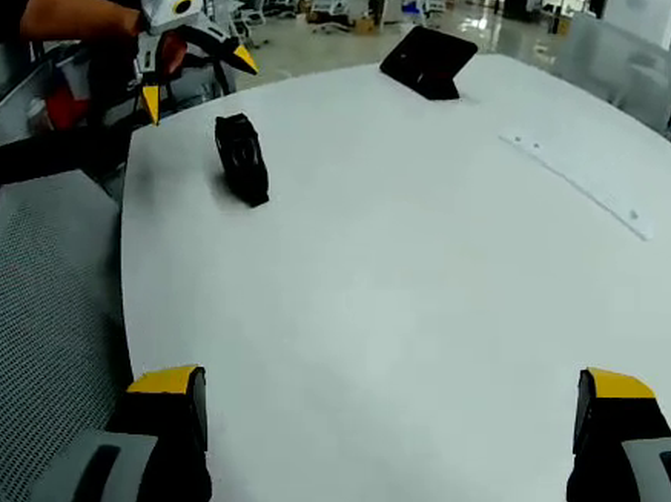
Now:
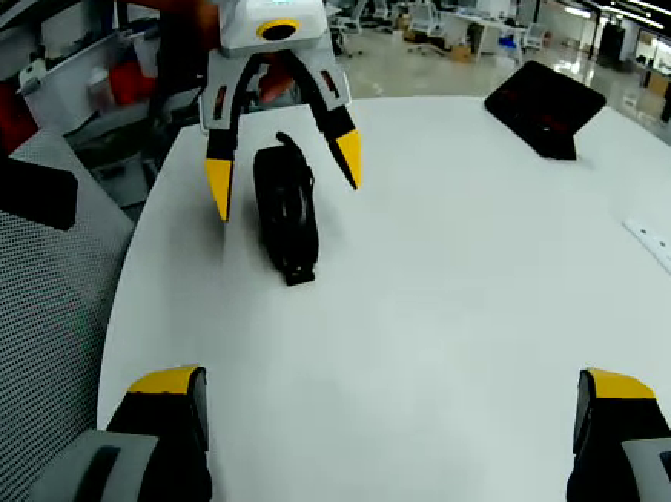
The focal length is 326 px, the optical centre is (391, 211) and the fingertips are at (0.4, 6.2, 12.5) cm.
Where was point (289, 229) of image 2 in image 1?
[247, 168]
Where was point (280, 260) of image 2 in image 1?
[242, 193]
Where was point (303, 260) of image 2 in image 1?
[257, 189]
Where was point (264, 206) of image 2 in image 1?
[226, 153]
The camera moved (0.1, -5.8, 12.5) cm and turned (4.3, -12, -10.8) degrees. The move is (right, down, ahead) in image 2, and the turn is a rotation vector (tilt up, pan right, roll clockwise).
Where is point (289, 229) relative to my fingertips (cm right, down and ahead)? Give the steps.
In image 1: (247, 168)
Lens distortion: too large to triangulate
Depth ≈ 24.5 cm
Right of the camera ≈ -8.0 cm
Down from the camera ≈ 1.4 cm
From the fingertips = (right, down, depth) - fingertips = (-8.0, 1.4, 24.5) - (0.4, 6.2, 12.5) = (-8.4, -4.8, 12.0) cm
Between the fingers? no
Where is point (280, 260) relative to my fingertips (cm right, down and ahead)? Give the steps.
In image 1: (242, 193)
Lens distortion: too large to triangulate
Depth ≈ 25.5 cm
Right of the camera ≈ -9.2 cm
Down from the camera ≈ 4.0 cm
From the fingertips = (right, down, depth) - fingertips = (-9.2, 4.0, 25.5) - (0.4, 6.2, 12.5) = (-9.6, -2.2, 13.0) cm
Between the fingers? no
